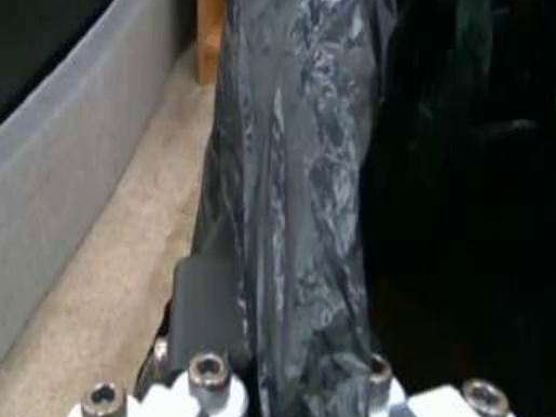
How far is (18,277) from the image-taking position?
0.603 m

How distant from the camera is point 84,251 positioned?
75.4cm

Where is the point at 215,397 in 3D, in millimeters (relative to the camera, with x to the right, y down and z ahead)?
(-11, 25, 91)

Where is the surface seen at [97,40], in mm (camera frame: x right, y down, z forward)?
(-273, -190, 772)

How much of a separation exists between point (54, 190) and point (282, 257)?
0.635 m

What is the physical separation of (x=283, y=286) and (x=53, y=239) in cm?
64.4

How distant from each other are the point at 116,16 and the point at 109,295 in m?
0.347

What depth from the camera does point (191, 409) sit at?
0.275ft

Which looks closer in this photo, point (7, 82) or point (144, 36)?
point (7, 82)

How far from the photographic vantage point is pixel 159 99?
1.021 m

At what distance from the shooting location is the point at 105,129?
0.785 m

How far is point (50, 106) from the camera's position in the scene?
0.654 meters

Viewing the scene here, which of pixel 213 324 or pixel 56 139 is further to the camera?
pixel 56 139

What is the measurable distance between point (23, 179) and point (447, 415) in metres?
0.609

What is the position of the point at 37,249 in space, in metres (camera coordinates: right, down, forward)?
(-0.308, 0.038, 0.635)

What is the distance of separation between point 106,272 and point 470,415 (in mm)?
704

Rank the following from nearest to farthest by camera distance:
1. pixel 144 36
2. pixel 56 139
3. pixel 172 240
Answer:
1. pixel 56 139
2. pixel 172 240
3. pixel 144 36

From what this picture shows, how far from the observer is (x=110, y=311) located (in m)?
0.686

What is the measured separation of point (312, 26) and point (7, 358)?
0.612m

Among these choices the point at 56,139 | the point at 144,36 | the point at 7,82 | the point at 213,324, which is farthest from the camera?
the point at 144,36

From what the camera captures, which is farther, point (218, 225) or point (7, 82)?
point (7, 82)

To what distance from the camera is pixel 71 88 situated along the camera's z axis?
0.693 metres

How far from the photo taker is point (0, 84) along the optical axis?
1.886ft
